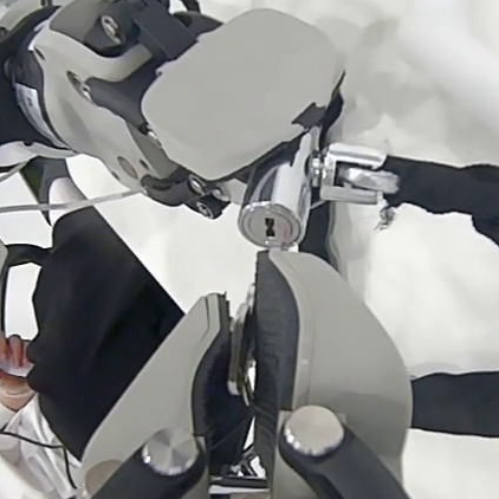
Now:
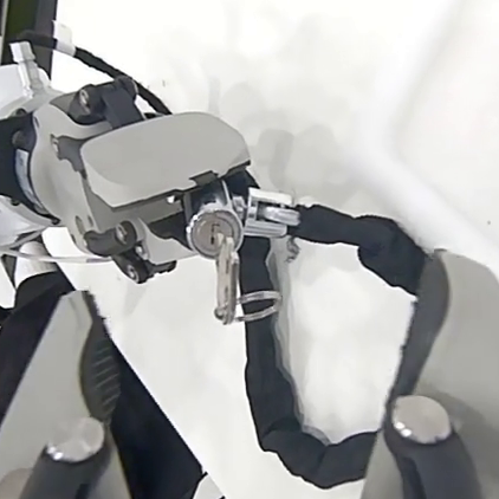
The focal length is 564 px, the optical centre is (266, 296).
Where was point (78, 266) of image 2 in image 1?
[115, 202]
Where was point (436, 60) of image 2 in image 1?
out of view
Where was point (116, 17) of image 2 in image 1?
out of view
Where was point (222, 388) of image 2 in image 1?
hidden
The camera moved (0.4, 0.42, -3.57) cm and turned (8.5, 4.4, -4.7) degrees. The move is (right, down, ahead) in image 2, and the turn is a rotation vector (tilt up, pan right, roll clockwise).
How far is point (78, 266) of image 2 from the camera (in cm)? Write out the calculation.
Match in image 1: (115, 202)
Lens distortion: small
Without the rotation = (115, 202) rotated by (-8.5, -4.4, 4.7) degrees = (75, 271)
Shift in y = 271 − 266 = 5 px, too small to triangulate
Depth by eye ≈ 59.8 cm
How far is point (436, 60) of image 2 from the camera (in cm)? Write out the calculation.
Match in image 1: out of view, so can't triangulate
Depth by eye ≈ 20.9 cm
